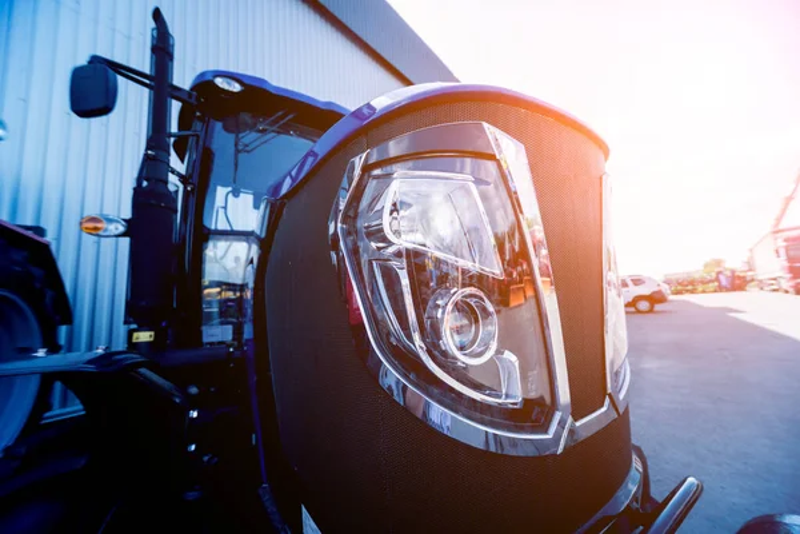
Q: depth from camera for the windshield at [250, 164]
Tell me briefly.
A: The depth is 2.29 metres.
